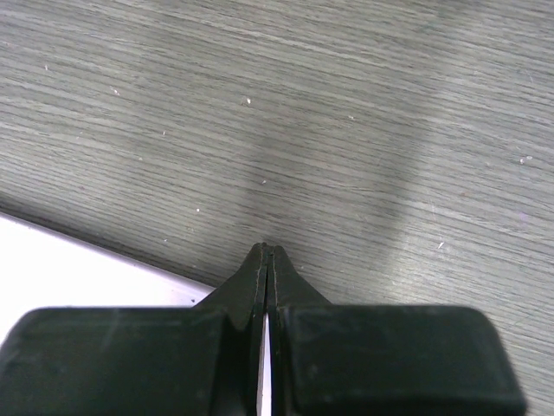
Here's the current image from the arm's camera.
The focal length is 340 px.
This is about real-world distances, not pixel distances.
measured distance the spot at pixel (96, 289) to the spot at pixel (374, 204): 5.2 inches
straight-line distance the spot at pixel (168, 217) to the spot at pixel (273, 189): 2.0 inches
the spot at pixel (96, 289) range from camera: 6.2 inches
lens-to-spot at pixel (497, 203) distance: 5.5 inches
measured depth of the spot at pixel (374, 204): 5.7 inches
distance from camera to the spot at pixel (168, 217): 6.1 inches
true distance the spot at pixel (346, 133) to the spot at pixel (497, 203): 2.7 inches
measured depth of the spot at pixel (273, 189): 5.9 inches
